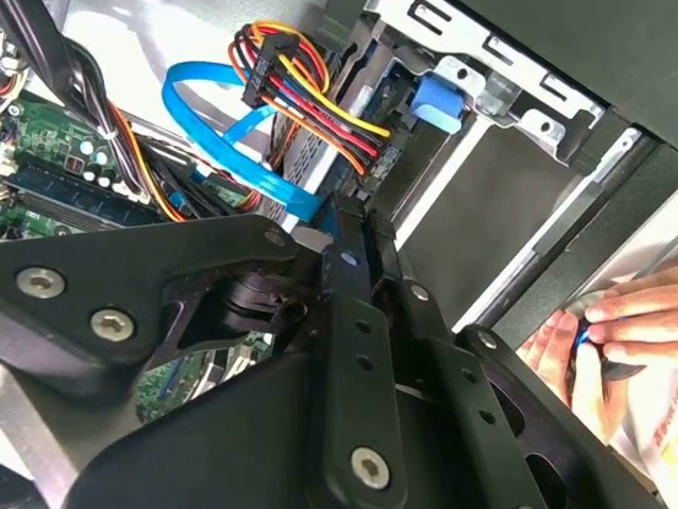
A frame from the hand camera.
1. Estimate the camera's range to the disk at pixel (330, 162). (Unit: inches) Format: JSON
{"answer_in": 6.9}
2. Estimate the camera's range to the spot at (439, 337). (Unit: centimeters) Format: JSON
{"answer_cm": 11.0}
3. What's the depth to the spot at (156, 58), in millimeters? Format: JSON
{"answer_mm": 284}
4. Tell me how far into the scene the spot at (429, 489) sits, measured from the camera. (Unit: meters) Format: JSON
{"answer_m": 0.072}
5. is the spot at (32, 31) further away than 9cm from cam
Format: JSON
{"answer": true}
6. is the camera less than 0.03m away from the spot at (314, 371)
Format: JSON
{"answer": false}
